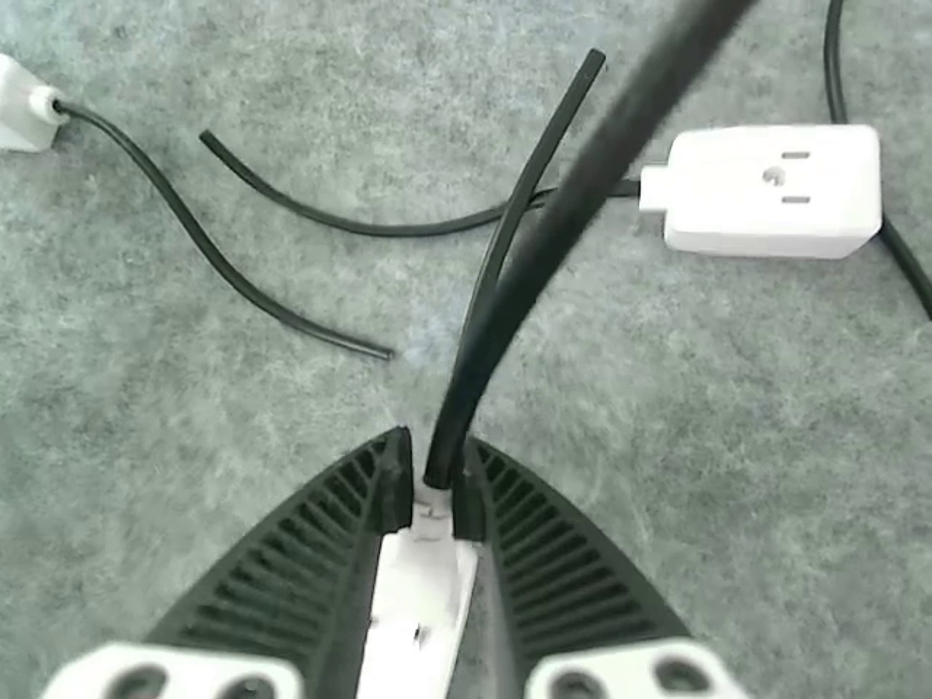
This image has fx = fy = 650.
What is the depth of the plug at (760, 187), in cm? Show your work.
Actual size ≈ 3.3 cm
Edge pixels: (760, 127), (760, 255)
Size in the image = 255 − 127 = 128 px
Distance = focal length × actual size / size in the image = 650 × 3.3 / 128 = 16.8 cm
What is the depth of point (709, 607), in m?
0.167
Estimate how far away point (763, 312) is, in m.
0.182
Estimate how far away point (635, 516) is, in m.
0.172
